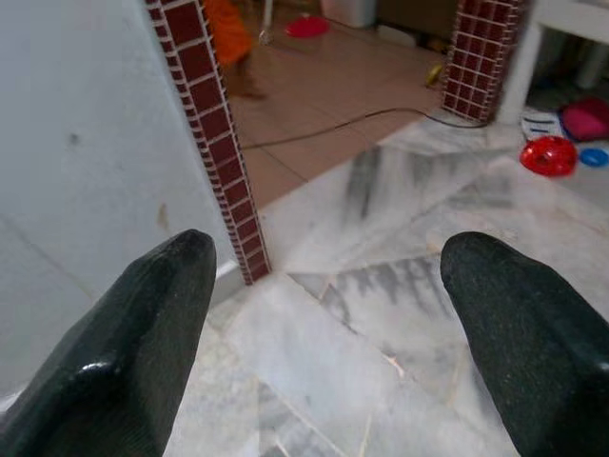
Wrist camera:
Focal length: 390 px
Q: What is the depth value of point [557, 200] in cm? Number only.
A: 104.0
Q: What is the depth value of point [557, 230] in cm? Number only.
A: 97.0
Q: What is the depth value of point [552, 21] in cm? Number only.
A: 103.2
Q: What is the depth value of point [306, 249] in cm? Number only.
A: 99.7
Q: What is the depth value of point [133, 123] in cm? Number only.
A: 57.7
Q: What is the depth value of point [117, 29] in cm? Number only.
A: 49.7
